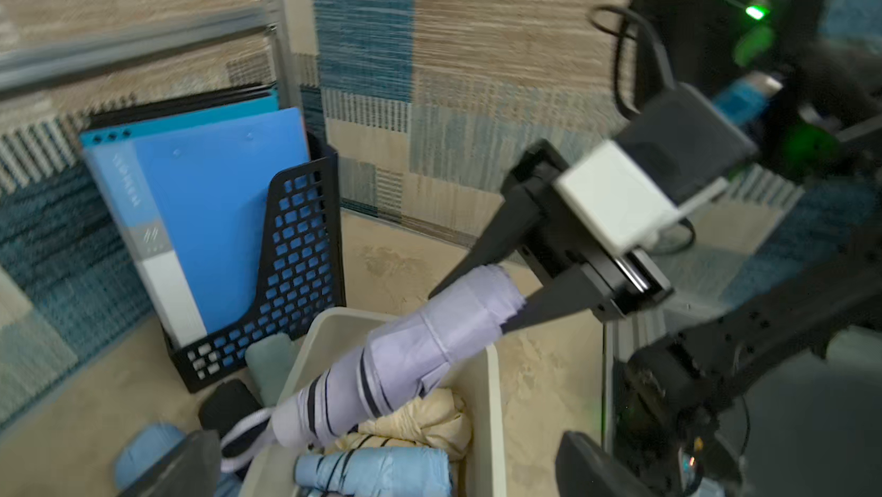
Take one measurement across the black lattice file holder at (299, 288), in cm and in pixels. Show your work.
Actual span ≈ 30.8 cm
Edge pixels: (210, 384), (338, 198)
Span in pixels = √((338 - 210)² + (384 - 198)²) = 226 px
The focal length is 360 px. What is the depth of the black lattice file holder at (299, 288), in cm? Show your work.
Depth = focal length × actual span / span in pixels = 360 × 30.8 / 226 = 49.1 cm
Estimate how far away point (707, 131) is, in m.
0.110
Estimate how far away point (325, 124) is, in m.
0.814
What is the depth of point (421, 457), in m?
0.350
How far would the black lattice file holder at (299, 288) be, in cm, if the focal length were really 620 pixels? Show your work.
Depth = focal length × actual span / span in pixels = 620 × 30.8 / 226 = 84.5 cm
